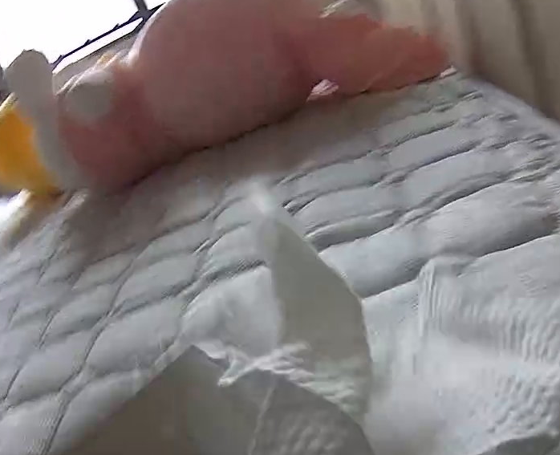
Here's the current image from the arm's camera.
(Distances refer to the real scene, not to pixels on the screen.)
* **measured distance point (x=342, y=111) to point (x=98, y=109):** 11.1 inches
* **measured distance point (x=420, y=231) to point (x=118, y=9):** 83.0 inches
* **measured distance point (x=372, y=261) to point (x=370, y=279):** 0.7 inches
* **depth reading for point (x=118, y=9):** 83.8 inches
* **depth at point (x=98, y=109):** 26.7 inches
* **point (x=420, y=231)-point (x=237, y=225) closer to camera:** point (x=420, y=231)
